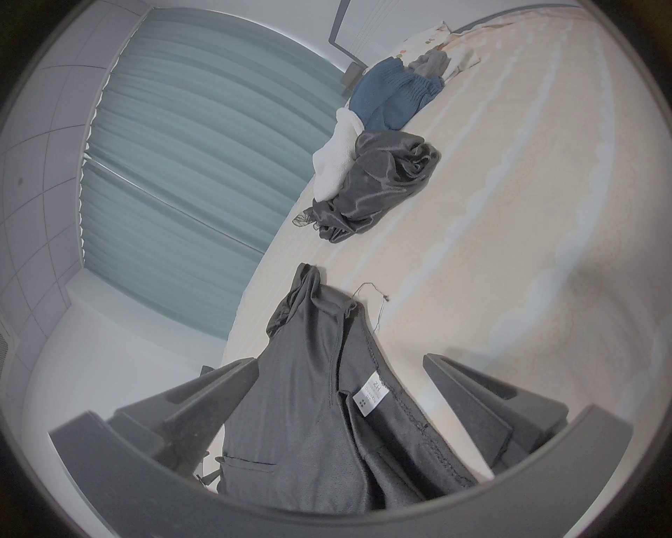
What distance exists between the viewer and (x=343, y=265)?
0.25 meters

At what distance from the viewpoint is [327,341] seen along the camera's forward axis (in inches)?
7.71

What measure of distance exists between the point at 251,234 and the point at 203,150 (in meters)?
0.84

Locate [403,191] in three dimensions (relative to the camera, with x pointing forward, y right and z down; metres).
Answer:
(0.182, 0.073, -0.084)

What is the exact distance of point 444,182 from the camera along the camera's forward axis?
0.15m

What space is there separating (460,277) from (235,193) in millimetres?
1693

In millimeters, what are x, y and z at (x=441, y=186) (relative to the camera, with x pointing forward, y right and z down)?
(156, 106, -83)

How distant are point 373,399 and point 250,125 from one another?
1.70m

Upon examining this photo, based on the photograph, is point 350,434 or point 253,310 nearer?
point 350,434

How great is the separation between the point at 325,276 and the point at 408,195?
0.17 metres

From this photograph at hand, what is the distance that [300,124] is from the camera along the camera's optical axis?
1.19 metres

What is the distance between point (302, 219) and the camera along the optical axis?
327mm

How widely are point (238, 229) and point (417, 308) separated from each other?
5.717 feet

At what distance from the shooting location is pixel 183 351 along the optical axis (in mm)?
1751

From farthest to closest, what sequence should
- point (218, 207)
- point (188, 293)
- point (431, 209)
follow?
point (188, 293) > point (218, 207) > point (431, 209)

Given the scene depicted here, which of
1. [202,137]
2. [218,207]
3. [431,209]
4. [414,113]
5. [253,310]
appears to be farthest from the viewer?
[218,207]

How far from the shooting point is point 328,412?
0.14 meters

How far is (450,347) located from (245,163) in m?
1.67

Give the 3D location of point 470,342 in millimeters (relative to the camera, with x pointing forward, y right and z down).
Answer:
(86, 79, 42)

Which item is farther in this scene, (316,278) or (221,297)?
(221,297)

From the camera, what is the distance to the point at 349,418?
11.3 centimetres

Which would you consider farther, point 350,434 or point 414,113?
point 414,113

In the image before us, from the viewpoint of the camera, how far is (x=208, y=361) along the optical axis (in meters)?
1.90
